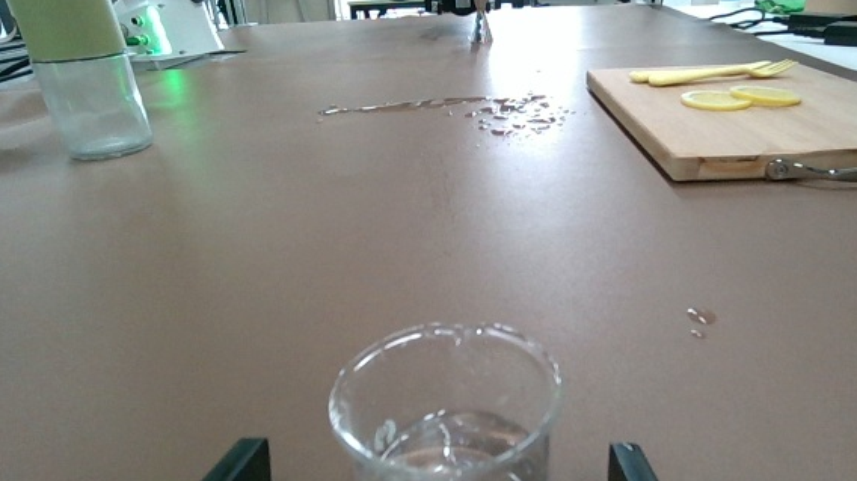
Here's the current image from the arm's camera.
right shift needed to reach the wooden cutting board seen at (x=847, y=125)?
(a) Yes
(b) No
(a)
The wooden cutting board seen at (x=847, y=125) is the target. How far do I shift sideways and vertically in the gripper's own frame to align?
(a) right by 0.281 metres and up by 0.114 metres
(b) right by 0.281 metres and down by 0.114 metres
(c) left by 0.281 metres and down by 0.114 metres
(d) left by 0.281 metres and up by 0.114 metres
(a)
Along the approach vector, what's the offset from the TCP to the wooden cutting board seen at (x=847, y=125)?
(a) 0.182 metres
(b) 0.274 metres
(b)
